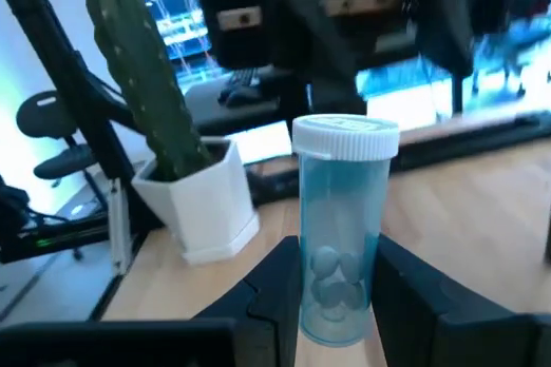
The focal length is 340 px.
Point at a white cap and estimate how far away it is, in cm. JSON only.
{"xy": [342, 137], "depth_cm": 7.8}
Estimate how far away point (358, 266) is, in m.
0.092
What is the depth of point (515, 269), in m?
0.352
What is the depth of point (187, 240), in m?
0.457
